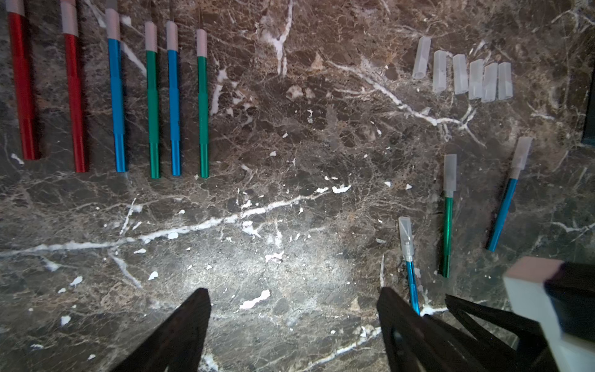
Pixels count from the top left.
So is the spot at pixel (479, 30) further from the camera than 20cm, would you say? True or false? true
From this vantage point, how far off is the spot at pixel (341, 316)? 23.2cm
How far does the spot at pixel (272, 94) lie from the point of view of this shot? 19.7cm
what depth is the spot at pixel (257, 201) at 20.0cm
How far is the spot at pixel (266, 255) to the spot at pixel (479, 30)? 35.2cm
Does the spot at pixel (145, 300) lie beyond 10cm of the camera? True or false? true
